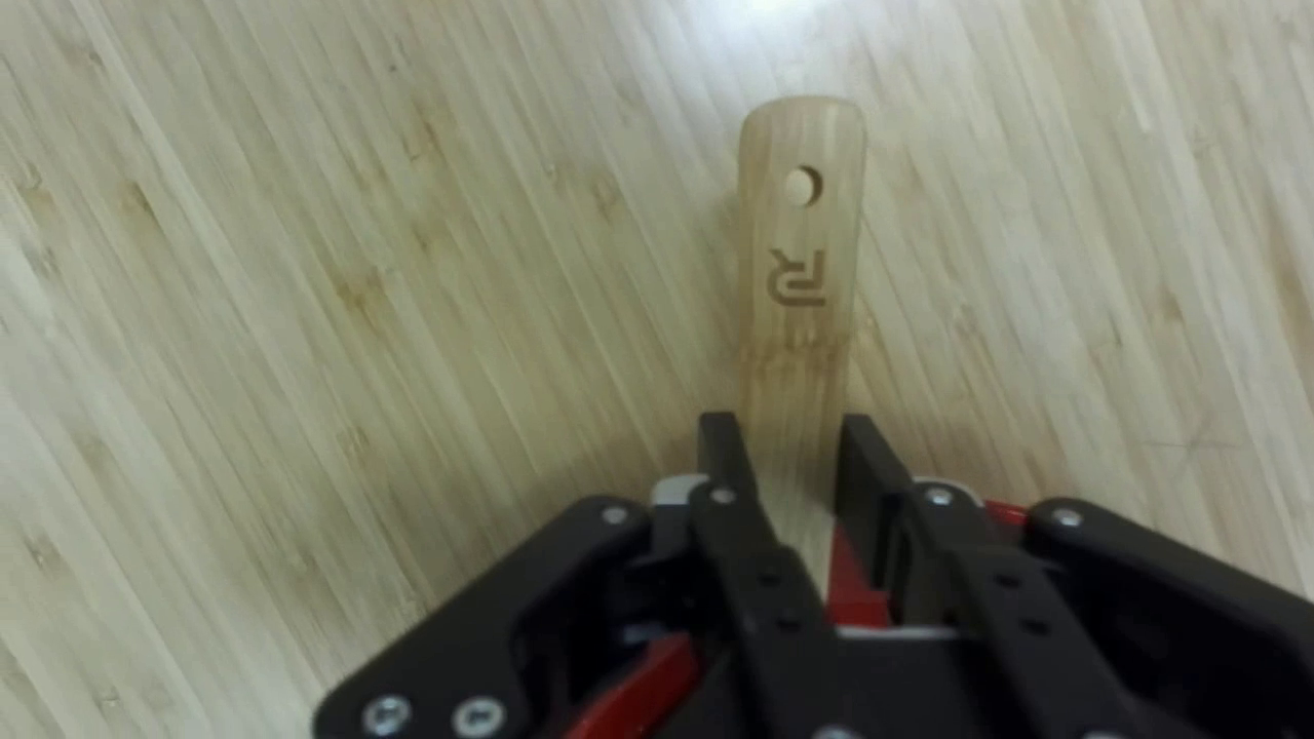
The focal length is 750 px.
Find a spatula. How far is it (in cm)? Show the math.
Position in the image: (797, 343)
Edge pixels: (739, 319), (855, 324)
Span in the image = sqrt((855 - 739)**2 + (324 - 319)**2) = 116 px
Real span ~ 2.3 cm
Distance = focal length * real span / span in the image = 750 * 2.3 / 116 = 14.9 cm
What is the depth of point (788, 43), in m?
0.191
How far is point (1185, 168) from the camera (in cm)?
18.9
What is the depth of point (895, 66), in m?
0.190
